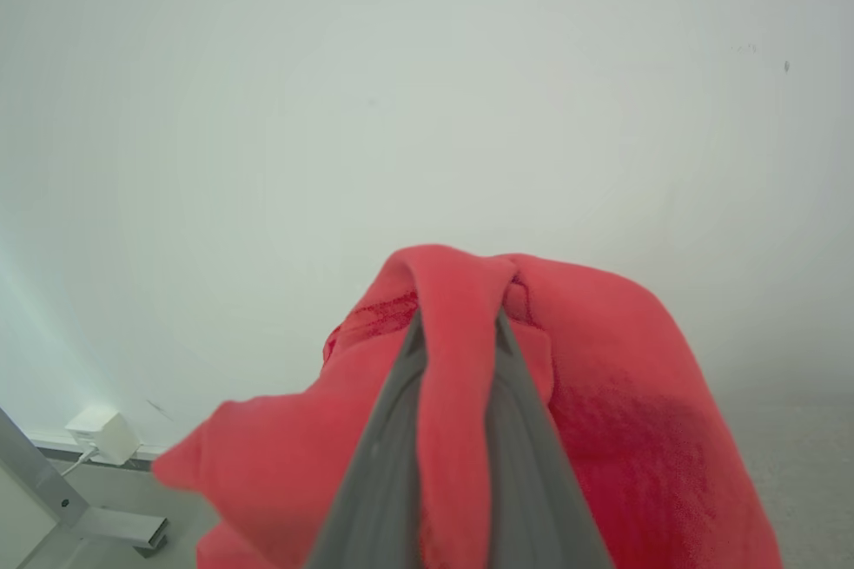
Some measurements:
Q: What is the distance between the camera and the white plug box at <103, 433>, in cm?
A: 70.7 cm
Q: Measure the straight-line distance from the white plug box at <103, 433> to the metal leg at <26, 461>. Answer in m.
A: 0.138 m
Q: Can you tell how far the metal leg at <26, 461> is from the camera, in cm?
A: 57.0 cm
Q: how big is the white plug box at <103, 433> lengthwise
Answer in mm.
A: 115 mm
